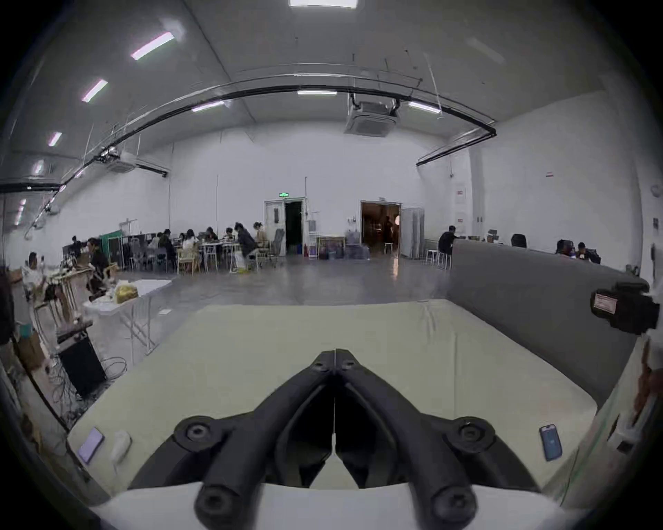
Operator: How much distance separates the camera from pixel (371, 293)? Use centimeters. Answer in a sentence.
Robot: Along the camera's viewing axis, pixel (371, 293) is 335.2 cm out.
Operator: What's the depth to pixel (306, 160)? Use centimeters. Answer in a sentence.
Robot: The camera is separated from pixel (306, 160) by 663.1 cm.
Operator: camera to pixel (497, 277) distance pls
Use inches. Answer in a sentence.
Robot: The range from the camera to pixel (497, 277) is 36.6 in.
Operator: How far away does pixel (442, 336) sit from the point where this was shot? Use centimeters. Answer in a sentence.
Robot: Pixel (442, 336) sits 94.2 cm from the camera.
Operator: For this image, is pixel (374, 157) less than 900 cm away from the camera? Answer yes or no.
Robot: Yes.
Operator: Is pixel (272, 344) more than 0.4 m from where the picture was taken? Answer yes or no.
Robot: Yes.
